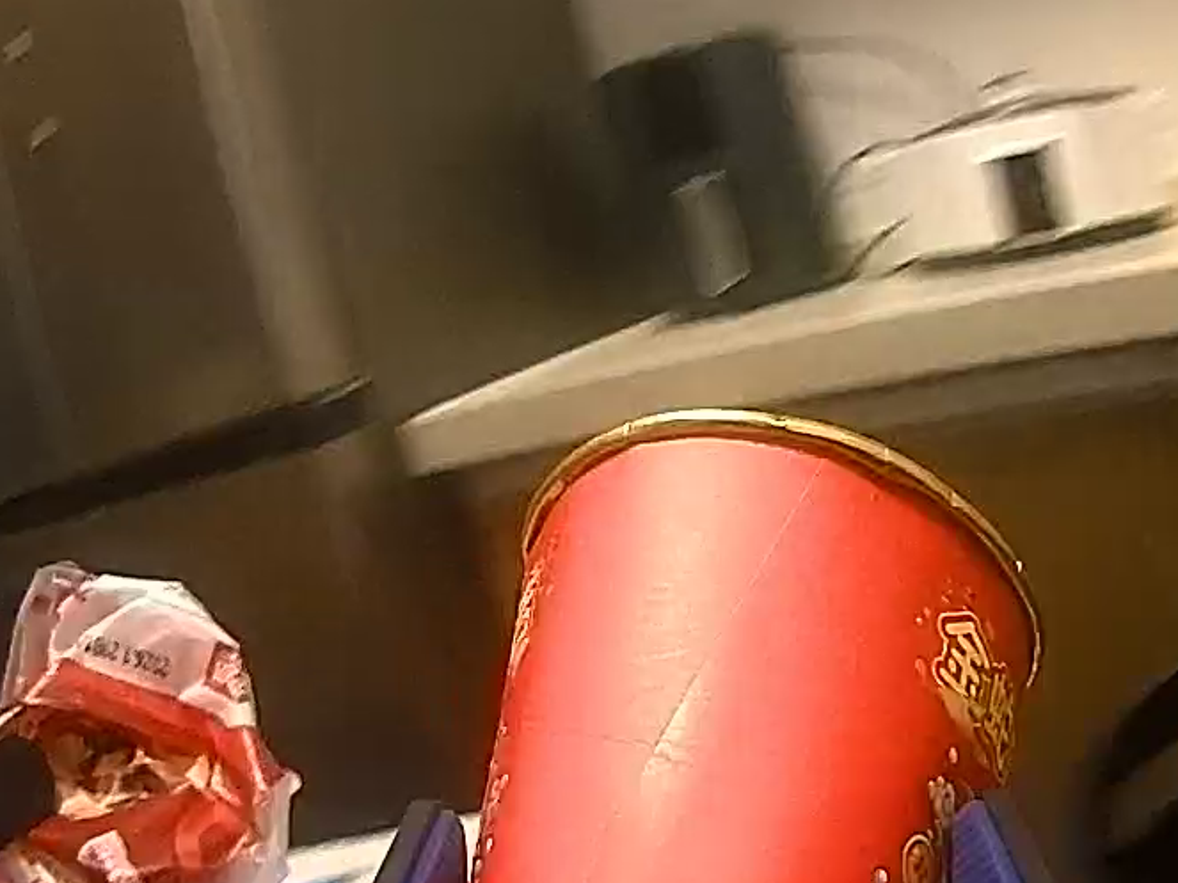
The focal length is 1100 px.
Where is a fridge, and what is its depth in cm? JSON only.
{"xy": [215, 48], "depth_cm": 78.3}
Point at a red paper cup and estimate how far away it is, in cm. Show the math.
Position in the image: (779, 651)
Edge pixels: (491, 768), (944, 841)
Apparent size = sqrt((944 - 491)^2 + (841 - 768)^2) = 459 px
Real size ≈ 5.0 cm
Depth = focal length * real size / apparent size = 1100 * 5.0 / 459 = 12.0 cm
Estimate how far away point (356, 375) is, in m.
0.924
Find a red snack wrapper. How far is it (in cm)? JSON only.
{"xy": [166, 843], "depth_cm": 18.9}
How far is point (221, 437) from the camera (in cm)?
91.6
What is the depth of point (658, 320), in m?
1.251
